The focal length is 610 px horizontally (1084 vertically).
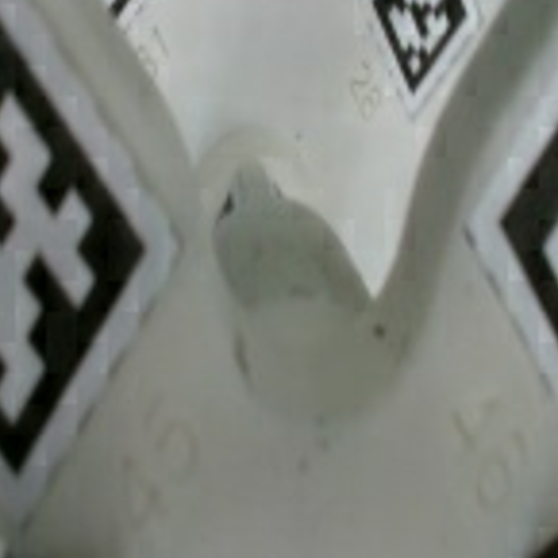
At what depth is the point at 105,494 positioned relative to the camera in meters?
0.07

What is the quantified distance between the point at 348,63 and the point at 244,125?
31 millimetres

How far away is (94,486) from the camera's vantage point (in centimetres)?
6.5

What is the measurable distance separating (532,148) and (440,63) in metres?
0.12

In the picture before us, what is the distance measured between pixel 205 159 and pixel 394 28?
2.27 inches

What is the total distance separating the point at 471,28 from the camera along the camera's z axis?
175 mm

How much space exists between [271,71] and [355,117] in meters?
0.03

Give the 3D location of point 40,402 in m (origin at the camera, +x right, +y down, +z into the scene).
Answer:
(-0.024, 0.007, 0.062)

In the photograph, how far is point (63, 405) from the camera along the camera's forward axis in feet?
0.20

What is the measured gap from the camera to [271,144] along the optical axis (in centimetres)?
17.3

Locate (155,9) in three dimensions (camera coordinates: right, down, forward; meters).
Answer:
(-0.034, -0.041, 0.164)

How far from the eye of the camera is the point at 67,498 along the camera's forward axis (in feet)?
0.21

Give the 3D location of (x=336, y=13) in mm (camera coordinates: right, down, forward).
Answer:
(16, -42, 170)

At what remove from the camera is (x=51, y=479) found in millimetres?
64

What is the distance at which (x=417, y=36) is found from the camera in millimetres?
174

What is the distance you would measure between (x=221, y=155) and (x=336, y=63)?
0.118 ft

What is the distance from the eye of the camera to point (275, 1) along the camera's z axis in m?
0.17
